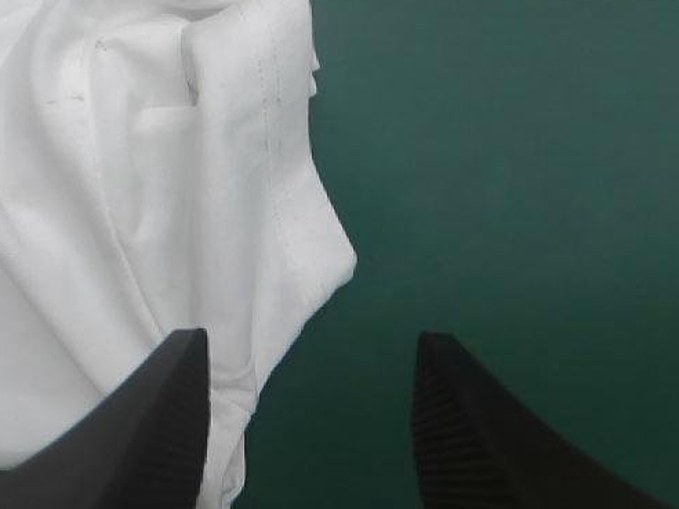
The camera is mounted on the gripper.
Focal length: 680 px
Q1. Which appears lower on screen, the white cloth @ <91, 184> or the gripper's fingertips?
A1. the gripper's fingertips

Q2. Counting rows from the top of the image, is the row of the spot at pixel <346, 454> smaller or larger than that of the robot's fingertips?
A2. larger

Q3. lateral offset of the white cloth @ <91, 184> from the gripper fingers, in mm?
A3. 70 millimeters to the left

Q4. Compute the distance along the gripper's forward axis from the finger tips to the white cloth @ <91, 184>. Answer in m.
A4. approx. 0.106 meters

